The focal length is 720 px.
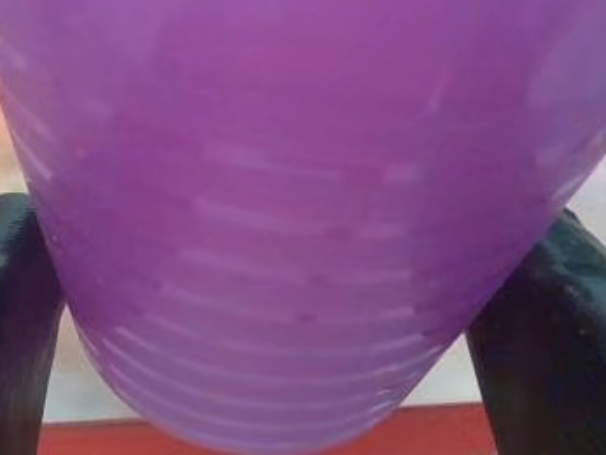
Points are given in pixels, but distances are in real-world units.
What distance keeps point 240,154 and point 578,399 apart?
0.040 m

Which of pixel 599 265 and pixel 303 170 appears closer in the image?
pixel 303 170

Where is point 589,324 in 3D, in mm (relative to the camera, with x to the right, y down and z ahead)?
(26, 9, 71)

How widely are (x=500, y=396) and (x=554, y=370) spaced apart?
1.1 centimetres

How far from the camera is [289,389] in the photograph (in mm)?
80

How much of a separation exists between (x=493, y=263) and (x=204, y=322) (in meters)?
0.029

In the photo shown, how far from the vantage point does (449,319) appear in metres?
0.079

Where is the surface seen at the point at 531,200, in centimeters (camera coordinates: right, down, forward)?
(1.9, -0.2, 6.5)

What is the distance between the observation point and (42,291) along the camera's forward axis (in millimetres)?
79

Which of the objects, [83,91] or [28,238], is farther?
[28,238]

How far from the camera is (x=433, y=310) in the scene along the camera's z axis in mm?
75

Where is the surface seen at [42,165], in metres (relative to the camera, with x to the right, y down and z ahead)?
(-0.024, -0.006, 0.063)

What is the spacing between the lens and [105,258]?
0.221 feet

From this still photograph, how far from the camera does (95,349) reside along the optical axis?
9.0cm

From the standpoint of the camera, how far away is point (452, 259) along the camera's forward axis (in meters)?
0.067

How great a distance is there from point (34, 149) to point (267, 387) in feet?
0.119

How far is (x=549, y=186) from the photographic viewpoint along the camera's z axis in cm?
6.4

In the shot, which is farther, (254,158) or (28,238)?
(28,238)

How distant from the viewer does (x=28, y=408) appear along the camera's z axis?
2.90 inches

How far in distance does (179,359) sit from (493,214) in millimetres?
36
